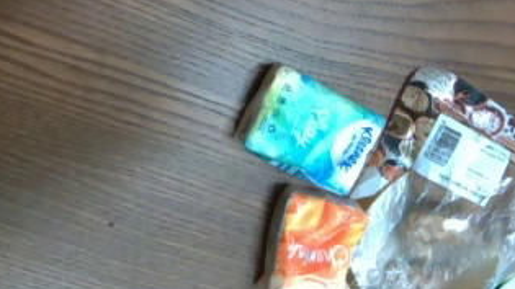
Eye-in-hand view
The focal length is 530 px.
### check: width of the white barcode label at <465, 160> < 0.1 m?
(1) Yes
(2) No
(1)

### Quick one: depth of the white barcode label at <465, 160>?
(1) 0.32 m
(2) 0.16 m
(1)

